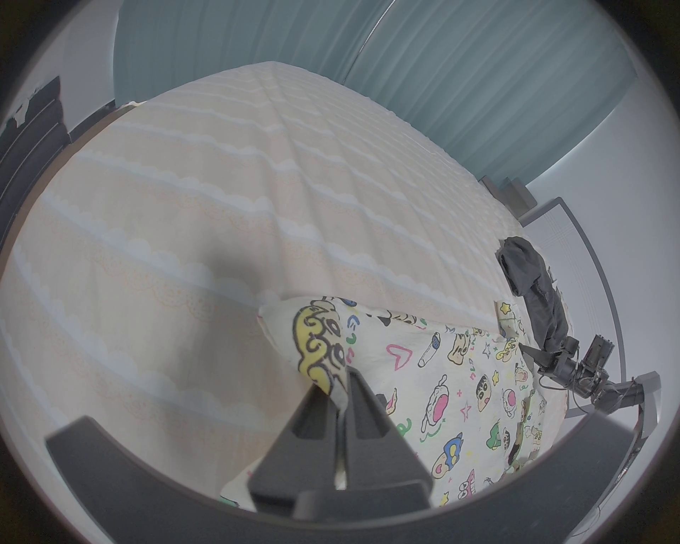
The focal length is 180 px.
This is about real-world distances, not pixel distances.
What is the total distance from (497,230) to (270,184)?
0.759 metres

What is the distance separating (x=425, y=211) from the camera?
0.963 ft

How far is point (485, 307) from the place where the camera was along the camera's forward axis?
263 mm

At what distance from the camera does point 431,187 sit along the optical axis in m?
0.373

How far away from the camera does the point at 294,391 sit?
4.11 inches

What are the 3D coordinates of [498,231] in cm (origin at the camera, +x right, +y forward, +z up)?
(60.2, 54.9, 15.4)

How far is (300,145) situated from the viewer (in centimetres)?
22.1

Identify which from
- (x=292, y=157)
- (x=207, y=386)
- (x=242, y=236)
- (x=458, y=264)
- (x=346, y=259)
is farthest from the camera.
(x=458, y=264)

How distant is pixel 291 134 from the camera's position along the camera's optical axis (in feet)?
0.740

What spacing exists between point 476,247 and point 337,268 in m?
0.370

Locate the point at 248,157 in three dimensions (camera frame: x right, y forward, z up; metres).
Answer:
(-0.102, 0.172, 0.128)

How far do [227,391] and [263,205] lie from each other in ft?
0.483

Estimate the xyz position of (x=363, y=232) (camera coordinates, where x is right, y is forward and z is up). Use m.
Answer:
(0.026, 0.196, 0.043)

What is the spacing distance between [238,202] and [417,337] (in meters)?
0.197

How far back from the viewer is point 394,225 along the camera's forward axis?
0.754ft

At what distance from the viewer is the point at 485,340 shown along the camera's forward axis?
0.213 metres

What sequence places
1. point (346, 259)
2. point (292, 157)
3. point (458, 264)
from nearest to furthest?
point (346, 259) → point (292, 157) → point (458, 264)

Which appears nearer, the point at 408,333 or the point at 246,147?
the point at 408,333

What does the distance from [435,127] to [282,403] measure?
1419 millimetres

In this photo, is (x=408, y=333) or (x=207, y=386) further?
(x=408, y=333)

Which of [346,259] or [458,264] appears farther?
[458,264]

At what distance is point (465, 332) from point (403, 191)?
0.236 m

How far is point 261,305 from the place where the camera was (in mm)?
119
